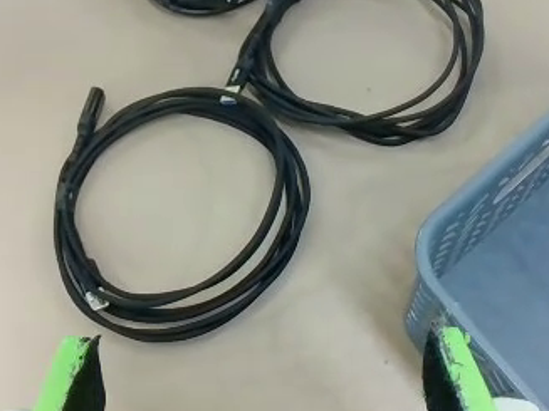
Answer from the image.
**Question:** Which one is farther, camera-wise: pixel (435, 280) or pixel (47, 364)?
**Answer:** Pixel (47, 364).

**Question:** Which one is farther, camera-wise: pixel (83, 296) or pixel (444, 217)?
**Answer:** Pixel (83, 296).

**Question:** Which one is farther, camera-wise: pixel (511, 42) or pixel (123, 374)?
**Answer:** Pixel (511, 42).

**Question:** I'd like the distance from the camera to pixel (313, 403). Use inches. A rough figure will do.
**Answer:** Around 13 inches.

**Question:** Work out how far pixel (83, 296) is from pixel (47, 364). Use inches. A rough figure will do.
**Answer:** Around 2 inches.

